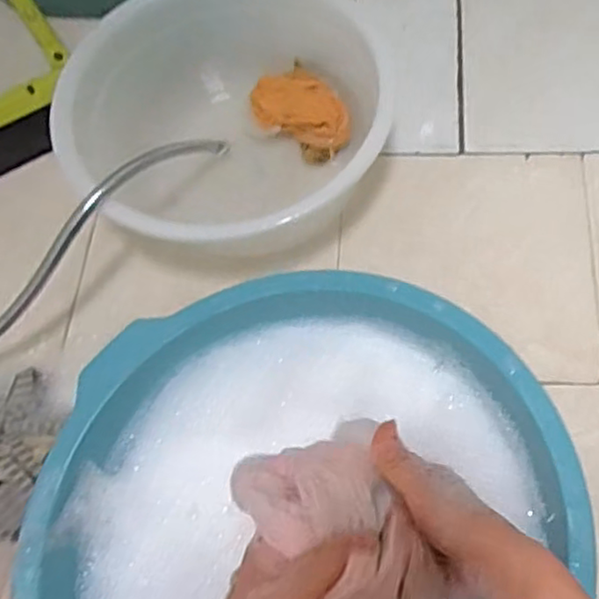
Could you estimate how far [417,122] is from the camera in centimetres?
78.7

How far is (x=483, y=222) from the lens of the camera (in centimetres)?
71.8

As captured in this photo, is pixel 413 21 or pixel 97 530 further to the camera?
pixel 413 21

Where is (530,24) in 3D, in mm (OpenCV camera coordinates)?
(320, -384, 829)

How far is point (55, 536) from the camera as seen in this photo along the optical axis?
0.506 metres

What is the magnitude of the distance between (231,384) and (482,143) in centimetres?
44.8

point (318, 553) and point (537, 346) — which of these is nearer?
point (318, 553)

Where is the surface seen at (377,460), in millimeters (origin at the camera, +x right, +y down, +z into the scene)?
(49, 98, 390)

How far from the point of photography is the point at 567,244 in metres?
0.696

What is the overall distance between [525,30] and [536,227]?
314mm

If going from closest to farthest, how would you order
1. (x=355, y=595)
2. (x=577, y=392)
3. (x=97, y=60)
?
(x=355, y=595) → (x=577, y=392) → (x=97, y=60)

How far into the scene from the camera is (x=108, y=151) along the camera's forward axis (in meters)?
0.745

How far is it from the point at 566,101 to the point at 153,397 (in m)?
0.611

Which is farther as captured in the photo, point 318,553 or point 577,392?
point 577,392

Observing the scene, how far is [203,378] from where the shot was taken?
54.5cm

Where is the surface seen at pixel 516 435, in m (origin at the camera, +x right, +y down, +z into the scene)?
(0.176, 0.110, 0.497)

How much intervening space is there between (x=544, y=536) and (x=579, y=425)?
0.191 metres

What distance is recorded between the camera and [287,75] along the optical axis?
803 millimetres

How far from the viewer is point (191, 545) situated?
530 mm

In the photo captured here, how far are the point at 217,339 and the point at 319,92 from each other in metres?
0.368

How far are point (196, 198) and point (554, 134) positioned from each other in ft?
1.480

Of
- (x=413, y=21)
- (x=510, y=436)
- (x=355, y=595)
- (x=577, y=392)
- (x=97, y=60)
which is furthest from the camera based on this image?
(x=413, y=21)

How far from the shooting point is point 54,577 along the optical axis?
498mm
